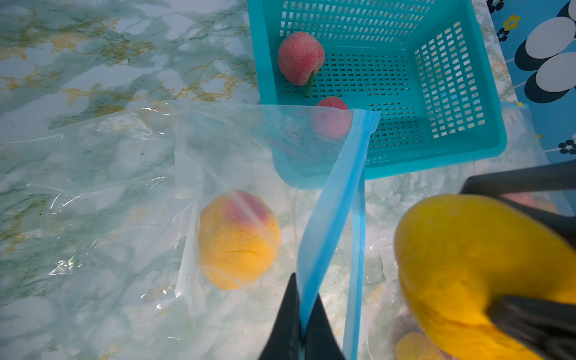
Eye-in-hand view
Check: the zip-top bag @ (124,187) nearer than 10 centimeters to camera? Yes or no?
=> No.
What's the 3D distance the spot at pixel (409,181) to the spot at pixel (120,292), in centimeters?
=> About 45.1 centimeters.
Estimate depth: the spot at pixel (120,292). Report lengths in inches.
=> About 9.4 inches.
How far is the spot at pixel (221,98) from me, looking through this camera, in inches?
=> About 11.9 inches.
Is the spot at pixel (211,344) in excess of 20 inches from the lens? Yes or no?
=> No.
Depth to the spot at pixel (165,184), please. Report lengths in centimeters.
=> About 26.6 centimeters.
